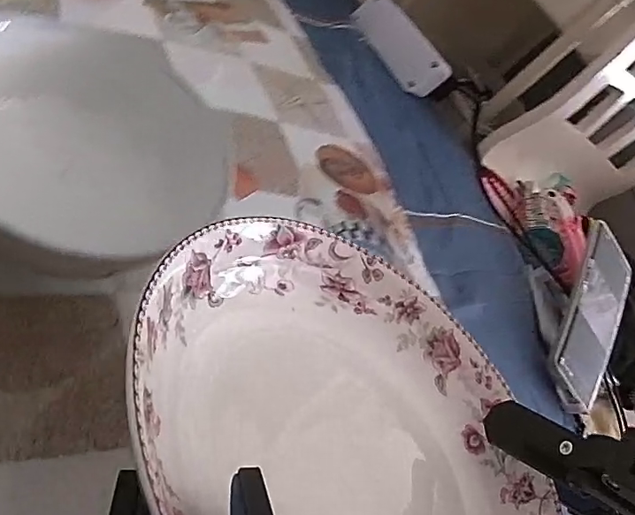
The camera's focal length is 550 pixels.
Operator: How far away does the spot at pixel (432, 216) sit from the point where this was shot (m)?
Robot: 0.408 metres
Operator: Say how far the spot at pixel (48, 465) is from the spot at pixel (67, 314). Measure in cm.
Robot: 5.7 centimetres
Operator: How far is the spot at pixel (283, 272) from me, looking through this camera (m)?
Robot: 0.194 metres
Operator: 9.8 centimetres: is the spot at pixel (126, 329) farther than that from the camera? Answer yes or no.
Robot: Yes
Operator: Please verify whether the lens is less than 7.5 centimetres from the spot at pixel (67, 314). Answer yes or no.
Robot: No
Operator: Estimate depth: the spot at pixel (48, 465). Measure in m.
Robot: 0.149 metres
